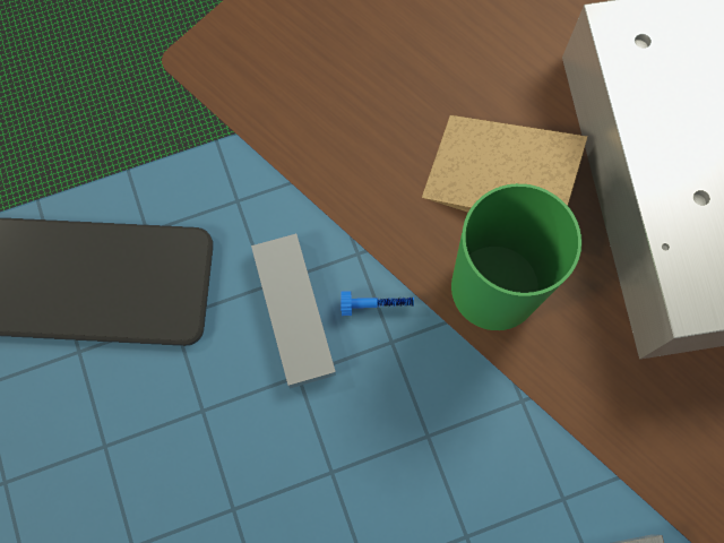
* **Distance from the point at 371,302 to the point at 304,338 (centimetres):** 4.5 cm
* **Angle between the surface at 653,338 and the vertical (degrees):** 0 degrees
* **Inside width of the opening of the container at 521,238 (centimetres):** 5.6 cm
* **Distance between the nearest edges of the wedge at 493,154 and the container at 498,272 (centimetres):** 1.4 cm
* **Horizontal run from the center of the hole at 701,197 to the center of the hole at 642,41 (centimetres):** 10.0 cm
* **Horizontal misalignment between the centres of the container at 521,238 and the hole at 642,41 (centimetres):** 15.6 cm
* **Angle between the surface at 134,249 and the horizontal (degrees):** 0 degrees
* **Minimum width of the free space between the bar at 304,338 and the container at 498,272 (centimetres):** 7.9 cm
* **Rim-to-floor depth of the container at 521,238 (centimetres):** 8.7 cm
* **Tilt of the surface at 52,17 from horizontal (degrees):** 0 degrees
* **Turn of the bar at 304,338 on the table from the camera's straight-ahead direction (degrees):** 15 degrees
